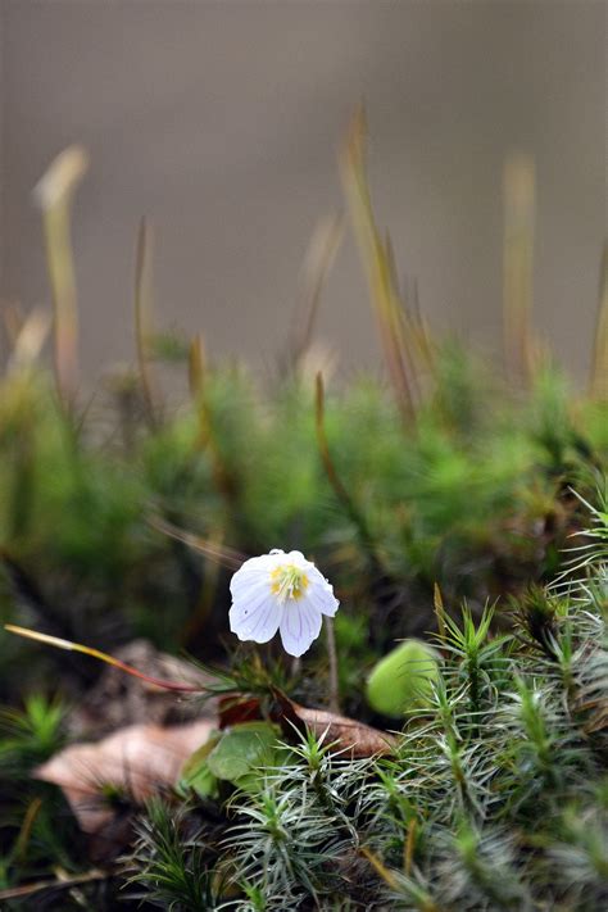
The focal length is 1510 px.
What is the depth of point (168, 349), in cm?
33.8
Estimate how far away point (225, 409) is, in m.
0.340
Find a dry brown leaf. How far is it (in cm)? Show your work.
Pixel: (122, 767)
Endpoints: (63, 792), (213, 726)
Apparent size = sqrt((213 - 63)^2 + (792 - 726)^2) = 164 px
Physical size ≈ 2.8 cm
Depth = focal length * physical size / apparent size = 1510 * 2.8 / 164 = 25.8 cm
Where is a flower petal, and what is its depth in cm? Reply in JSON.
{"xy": [255, 617], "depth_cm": 23.7}
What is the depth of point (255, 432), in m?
0.341
